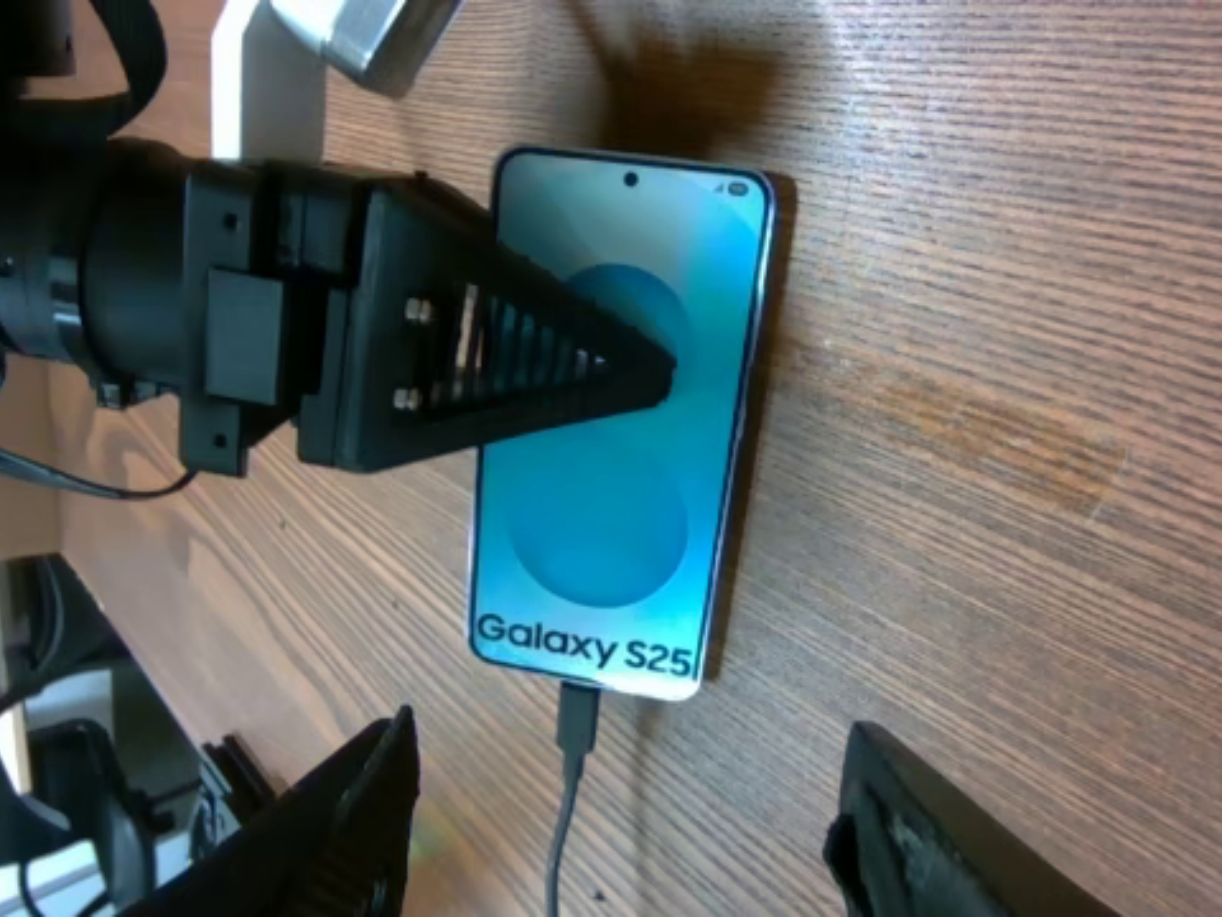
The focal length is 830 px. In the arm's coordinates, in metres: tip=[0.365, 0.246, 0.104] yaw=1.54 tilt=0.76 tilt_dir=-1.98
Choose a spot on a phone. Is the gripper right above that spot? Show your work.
Phone: at (604, 492)
Going straight down, the gripper lands at: (982, 548)
Gap right in the picture ≈ -0.092 m
Gap up in the picture ≈ 0.002 m
Picture right, in the arm's axes = (cos(yaw), sin(yaw)) = (cos(1.54), sin(1.54)) = (0.031, 1.000)
Picture up, in the arm's axes = (-sin(yaw), cos(yaw)) = (-1.000, 0.031)
Move = gap right × picture right + gap up × picture up = -0.092 × (0.031, 1.000) + 0.002 × (-1.000, 0.031) = (-0.005, -0.092) m
Goal = tip + move = (0.365, 0.246) + (-0.005, -0.092) = (0.360, 0.154) m
Length of the move = √((-0.005)² + (-0.092)²) = 0.092 m
Lined up (within 0.02 m)? 0.092 ≥ 0.02, so no
